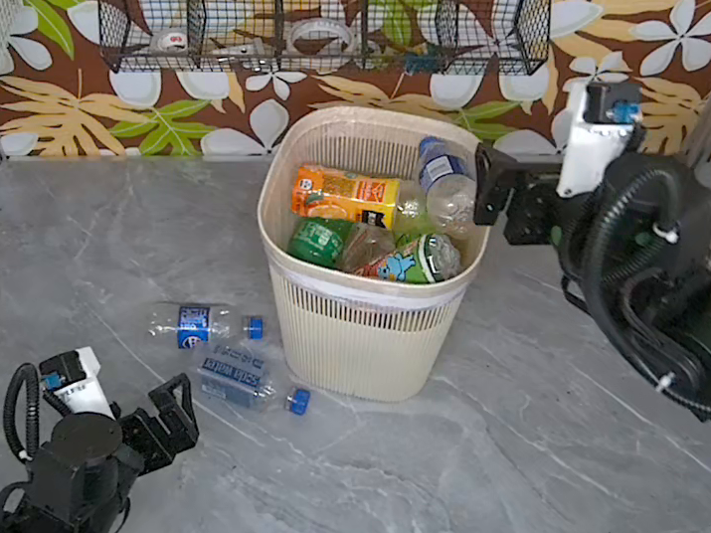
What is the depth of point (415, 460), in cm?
90.8
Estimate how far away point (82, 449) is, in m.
0.581
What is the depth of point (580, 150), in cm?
56.2
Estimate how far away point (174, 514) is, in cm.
87.5
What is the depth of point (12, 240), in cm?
112.1
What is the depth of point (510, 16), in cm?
100.6
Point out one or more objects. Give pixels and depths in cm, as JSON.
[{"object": "soda water bottle blue cap", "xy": [236, 375], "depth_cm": 92.0}]
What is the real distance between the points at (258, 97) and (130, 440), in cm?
63.9
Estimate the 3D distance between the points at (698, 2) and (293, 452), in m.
0.834
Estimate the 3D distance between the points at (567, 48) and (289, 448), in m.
0.706
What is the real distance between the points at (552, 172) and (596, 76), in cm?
64.9
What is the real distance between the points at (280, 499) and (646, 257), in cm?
57.0
